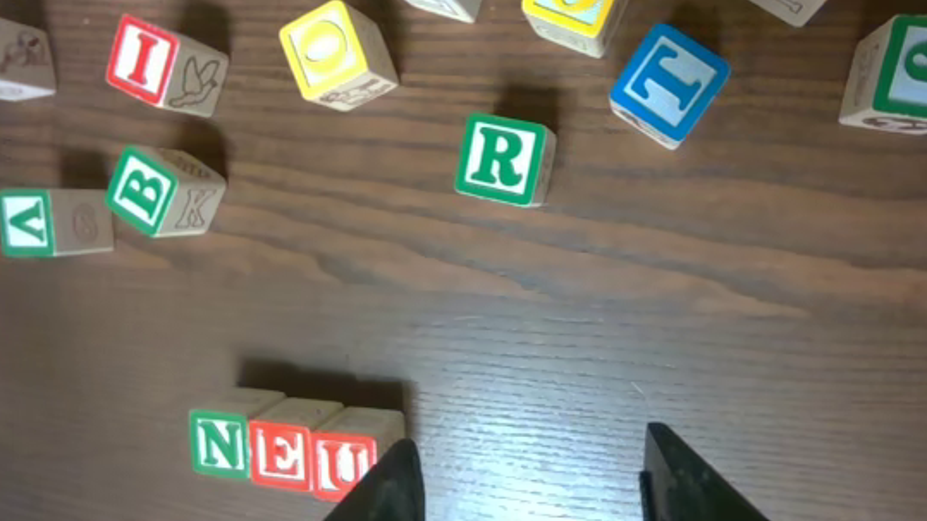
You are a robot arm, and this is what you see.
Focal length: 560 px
The light-wood cube at 336,49 sits 18 centimeters from the gripper's fingertips.
The green-lettered cube at 508,155 sits 13 centimeters from the gripper's fingertips.
